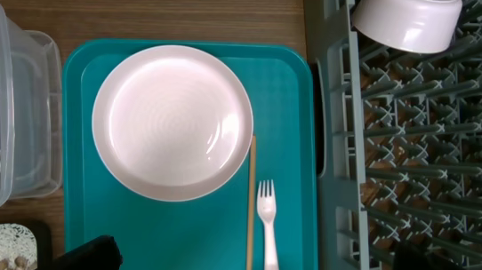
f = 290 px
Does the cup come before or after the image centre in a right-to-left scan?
before

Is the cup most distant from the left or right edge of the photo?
left

